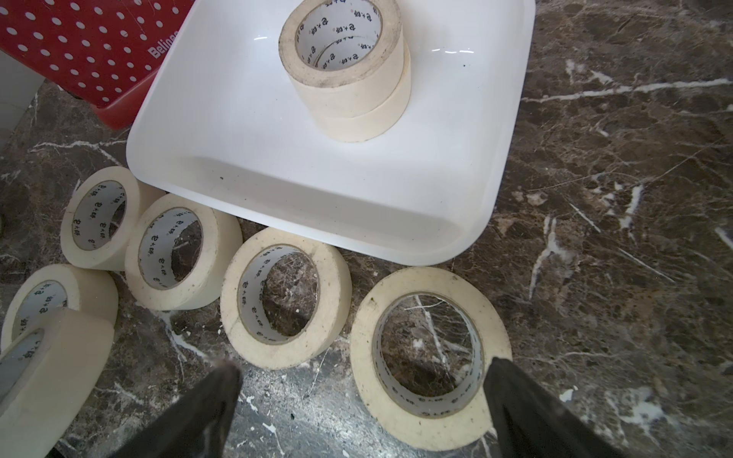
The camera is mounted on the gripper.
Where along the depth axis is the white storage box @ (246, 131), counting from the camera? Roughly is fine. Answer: 0.32 metres
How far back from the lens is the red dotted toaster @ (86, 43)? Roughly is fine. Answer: 0.28 metres
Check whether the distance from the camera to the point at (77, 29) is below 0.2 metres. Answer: No
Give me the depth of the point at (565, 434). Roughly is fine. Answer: 0.06 metres
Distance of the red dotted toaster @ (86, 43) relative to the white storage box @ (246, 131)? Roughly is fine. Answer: 0.18 metres
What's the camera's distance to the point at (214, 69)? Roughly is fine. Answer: 0.32 metres
